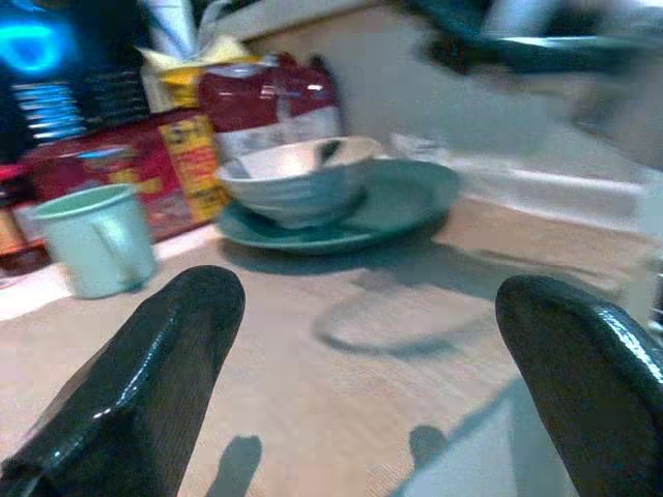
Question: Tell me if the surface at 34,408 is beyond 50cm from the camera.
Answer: No.

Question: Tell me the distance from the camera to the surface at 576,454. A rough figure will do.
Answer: 7cm.

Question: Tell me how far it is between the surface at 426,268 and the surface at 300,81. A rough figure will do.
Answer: 31cm.

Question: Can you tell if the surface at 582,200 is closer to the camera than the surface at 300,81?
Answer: Yes.

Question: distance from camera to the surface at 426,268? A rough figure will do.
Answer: 31cm.

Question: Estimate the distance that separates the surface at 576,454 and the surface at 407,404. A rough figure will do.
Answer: 13cm.

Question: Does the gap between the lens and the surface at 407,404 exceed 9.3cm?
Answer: Yes.

